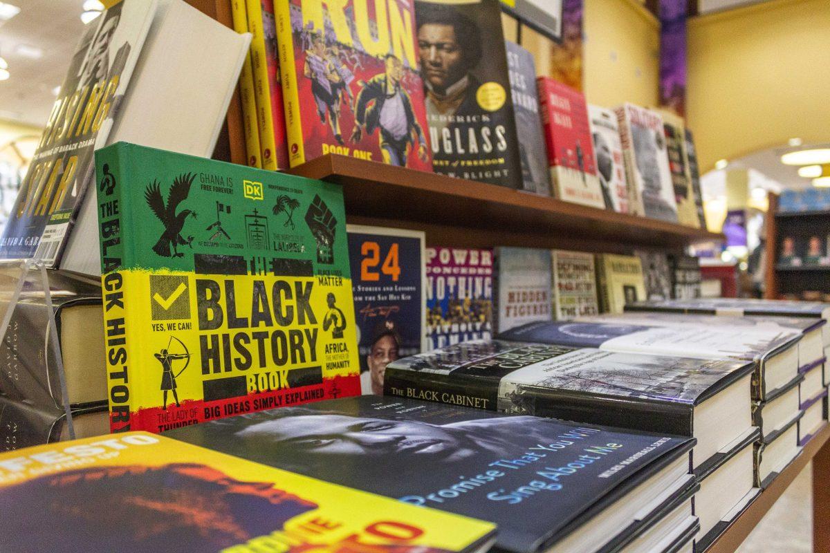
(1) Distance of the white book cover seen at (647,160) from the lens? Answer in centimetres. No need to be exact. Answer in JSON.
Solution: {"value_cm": 144}
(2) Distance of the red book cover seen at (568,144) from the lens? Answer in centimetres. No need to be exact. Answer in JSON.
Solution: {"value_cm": 122}
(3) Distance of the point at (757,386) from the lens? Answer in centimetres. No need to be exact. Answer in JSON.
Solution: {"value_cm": 79}
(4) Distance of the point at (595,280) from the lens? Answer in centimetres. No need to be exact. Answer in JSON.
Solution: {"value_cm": 141}
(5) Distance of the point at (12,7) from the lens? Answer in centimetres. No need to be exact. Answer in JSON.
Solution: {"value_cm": 90}
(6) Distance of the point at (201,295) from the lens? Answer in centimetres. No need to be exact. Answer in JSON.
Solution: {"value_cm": 69}
